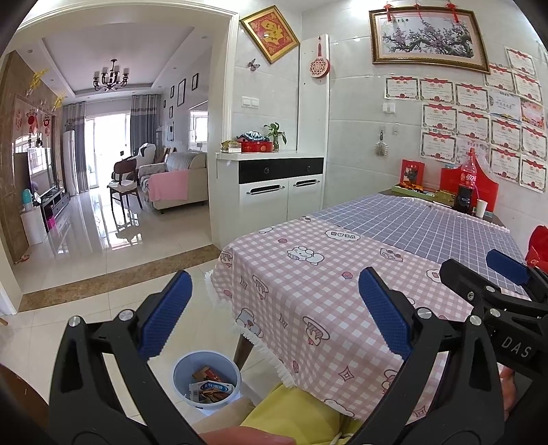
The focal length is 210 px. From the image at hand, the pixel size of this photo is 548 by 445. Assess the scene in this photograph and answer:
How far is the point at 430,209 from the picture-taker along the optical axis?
82.9 centimetres

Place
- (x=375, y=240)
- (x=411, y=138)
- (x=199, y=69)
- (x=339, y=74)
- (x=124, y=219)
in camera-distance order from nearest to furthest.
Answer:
(x=375, y=240) → (x=411, y=138) → (x=339, y=74) → (x=124, y=219) → (x=199, y=69)

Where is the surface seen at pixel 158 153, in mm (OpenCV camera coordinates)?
(-3104, -1553, 4877)

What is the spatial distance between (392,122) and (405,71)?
0.452 metres

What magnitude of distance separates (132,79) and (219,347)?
5378 mm

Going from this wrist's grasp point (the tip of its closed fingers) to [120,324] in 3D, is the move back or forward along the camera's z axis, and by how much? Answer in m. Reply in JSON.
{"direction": "back", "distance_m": 0.072}

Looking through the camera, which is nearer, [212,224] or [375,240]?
[375,240]

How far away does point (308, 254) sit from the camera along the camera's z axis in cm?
46.3

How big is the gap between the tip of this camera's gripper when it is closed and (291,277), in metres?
0.265

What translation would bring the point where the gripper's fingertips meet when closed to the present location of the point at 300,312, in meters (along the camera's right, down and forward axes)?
(0.040, 0.124, 0.172)

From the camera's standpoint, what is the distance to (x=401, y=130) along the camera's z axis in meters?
1.275

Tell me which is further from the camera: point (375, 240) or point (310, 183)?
point (310, 183)

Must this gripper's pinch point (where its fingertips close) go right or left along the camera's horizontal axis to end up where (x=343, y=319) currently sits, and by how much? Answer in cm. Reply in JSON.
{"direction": "right", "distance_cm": 10.2}

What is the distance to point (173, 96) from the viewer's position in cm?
387.9

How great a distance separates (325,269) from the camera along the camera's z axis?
0.405 metres

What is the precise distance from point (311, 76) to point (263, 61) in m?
0.473

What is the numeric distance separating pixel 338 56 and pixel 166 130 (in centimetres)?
437.2

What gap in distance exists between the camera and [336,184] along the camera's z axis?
1813 millimetres

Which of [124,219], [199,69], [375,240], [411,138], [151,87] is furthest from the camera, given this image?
[151,87]

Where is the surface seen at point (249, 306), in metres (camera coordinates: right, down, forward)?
(-0.059, 0.223, 0.459)

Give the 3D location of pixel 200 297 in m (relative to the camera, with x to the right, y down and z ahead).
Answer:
(-0.490, 0.567, 1.239)

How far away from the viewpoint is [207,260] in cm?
168.9

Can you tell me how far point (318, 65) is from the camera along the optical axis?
1556 millimetres

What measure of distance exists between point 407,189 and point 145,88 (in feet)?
19.092

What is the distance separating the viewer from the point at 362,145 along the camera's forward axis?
5.080 ft

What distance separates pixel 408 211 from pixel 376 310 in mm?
879

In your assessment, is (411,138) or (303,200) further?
(303,200)
